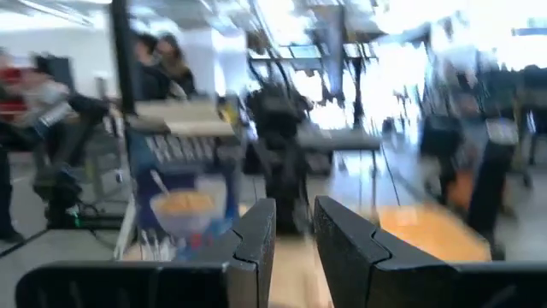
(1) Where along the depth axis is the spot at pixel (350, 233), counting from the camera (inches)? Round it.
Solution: Along the camera's viewing axis, the spot at pixel (350, 233) is 3 inches out.
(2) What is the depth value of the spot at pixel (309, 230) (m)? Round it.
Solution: The camera sees the spot at pixel (309, 230) at a depth of 0.68 meters.
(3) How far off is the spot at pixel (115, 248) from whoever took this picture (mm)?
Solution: From where the picture was taken, the spot at pixel (115, 248) is about 623 millimeters away.
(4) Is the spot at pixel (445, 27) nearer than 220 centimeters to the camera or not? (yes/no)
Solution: No.
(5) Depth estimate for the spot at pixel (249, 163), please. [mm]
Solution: In camera coordinates, the spot at pixel (249, 163) has a depth of 407 millimeters.
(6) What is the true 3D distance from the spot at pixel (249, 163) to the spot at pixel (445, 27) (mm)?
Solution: The 3D distance between the spot at pixel (249, 163) and the spot at pixel (445, 27) comes to 4614 millimeters.
